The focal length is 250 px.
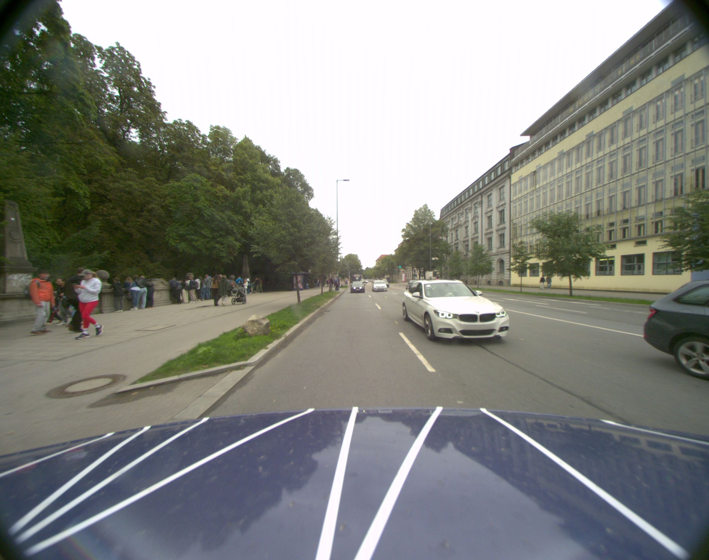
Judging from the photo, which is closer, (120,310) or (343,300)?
(120,310)

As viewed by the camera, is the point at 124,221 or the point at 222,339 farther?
the point at 124,221

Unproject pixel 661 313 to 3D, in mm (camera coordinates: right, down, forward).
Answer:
(5327, 531, 4336)

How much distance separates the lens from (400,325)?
8753mm

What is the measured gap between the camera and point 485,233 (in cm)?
4952

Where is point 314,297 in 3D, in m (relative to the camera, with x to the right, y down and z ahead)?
(-3.34, 1.21, 19.93)

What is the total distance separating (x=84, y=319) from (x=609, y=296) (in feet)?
38.8

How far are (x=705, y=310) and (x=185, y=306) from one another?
18997 millimetres

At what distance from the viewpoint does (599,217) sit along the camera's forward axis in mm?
26082

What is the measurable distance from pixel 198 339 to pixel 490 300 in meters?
16.4

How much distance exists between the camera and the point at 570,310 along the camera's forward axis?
11726 mm

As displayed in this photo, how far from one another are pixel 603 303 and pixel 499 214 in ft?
153

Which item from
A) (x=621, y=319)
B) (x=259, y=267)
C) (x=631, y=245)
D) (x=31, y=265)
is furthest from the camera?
(x=259, y=267)

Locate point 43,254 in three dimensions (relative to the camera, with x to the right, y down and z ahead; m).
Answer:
(-13.53, -1.21, 10.77)

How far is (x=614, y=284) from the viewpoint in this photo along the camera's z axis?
24.6m

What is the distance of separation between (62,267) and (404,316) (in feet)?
45.5

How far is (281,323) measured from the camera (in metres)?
8.67

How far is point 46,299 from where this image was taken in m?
6.86

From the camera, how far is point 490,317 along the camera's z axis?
985 centimetres

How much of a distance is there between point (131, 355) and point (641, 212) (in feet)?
117

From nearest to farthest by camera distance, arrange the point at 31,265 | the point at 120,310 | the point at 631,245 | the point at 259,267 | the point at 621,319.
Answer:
the point at 621,319, the point at 31,265, the point at 120,310, the point at 631,245, the point at 259,267

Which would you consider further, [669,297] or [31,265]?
[31,265]

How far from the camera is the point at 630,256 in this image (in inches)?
953
